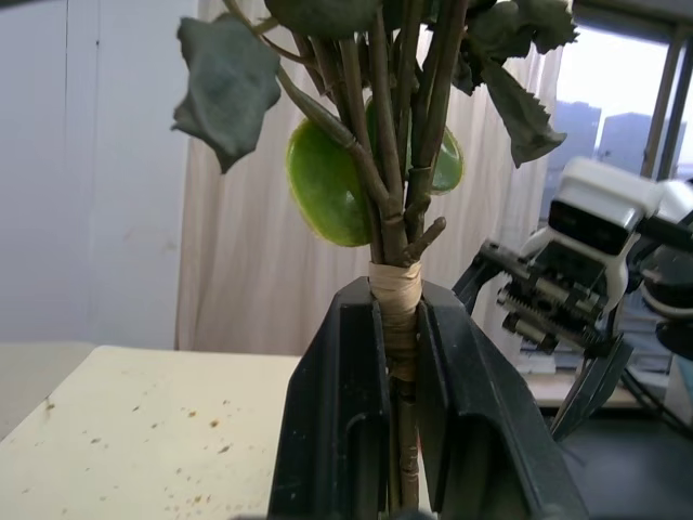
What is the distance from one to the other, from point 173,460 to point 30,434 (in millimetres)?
146

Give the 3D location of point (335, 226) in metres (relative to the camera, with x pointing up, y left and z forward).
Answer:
(0.006, 0.002, 0.079)

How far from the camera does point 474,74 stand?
98mm

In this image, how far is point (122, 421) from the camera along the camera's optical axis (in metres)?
0.44

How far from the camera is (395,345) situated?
0.278 feet

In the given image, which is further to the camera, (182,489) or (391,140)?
(182,489)

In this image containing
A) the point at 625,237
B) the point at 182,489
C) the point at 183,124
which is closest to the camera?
the point at 183,124

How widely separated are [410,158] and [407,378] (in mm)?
43

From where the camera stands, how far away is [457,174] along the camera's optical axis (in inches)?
3.87

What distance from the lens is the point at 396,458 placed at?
8.7 cm

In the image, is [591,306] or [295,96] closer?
[295,96]

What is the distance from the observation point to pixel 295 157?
8.3cm

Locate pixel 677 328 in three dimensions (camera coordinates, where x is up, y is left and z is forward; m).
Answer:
(-0.045, -0.220, 0.279)

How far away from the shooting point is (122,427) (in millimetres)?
432

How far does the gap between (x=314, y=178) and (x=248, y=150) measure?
0.51 inches

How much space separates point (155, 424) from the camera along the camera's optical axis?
445 mm

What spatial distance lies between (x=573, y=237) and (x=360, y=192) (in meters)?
0.18

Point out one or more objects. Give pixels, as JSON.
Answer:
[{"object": "pale curtain", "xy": [249, 249]}]
